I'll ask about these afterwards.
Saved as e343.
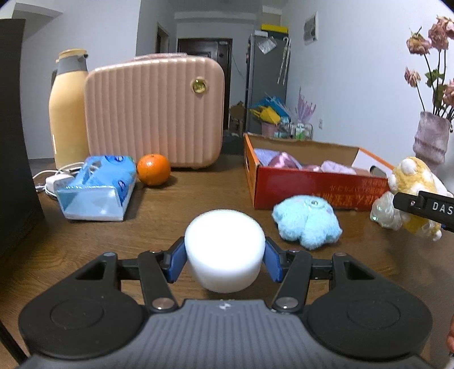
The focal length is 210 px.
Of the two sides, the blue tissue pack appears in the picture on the left.
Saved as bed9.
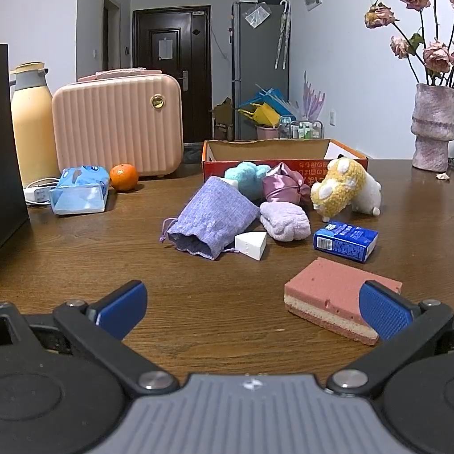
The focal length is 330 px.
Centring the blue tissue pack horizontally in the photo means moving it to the left.
